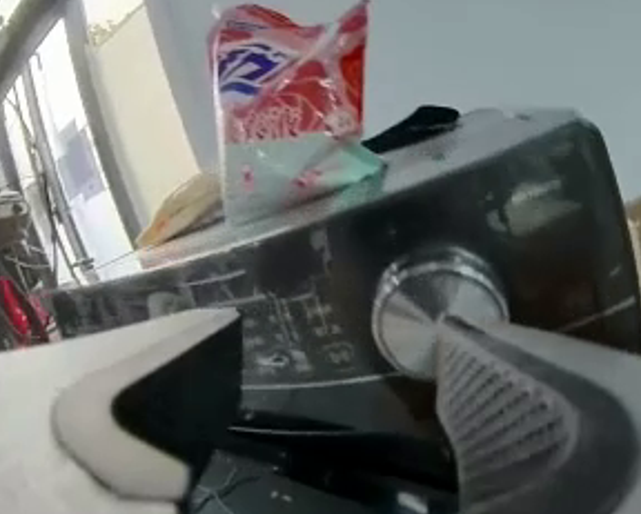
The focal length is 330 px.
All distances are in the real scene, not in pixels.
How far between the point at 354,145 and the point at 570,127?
0.184 metres

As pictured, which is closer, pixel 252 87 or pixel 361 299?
pixel 361 299

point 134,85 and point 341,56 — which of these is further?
point 134,85

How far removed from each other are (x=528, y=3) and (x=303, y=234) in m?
0.884

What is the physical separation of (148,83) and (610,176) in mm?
1874

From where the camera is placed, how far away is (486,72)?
700 mm

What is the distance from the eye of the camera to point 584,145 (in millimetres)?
125

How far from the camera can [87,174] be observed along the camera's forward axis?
1907mm

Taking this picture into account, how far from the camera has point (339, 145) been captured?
27.0 cm

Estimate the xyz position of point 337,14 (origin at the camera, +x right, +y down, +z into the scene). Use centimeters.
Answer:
(3.7, -65.9, 76.1)

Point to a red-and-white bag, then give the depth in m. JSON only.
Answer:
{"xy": [292, 101], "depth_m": 0.259}

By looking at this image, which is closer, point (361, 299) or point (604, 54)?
point (361, 299)

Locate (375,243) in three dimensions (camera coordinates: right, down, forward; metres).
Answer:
(0.028, -0.006, 0.175)

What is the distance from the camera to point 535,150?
135 mm

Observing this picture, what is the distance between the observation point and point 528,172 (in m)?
0.139

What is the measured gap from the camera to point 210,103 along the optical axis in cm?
102.7

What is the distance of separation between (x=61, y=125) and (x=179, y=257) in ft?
8.103

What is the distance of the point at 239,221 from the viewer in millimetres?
325

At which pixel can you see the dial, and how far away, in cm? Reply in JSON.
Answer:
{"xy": [439, 305], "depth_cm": 16.3}
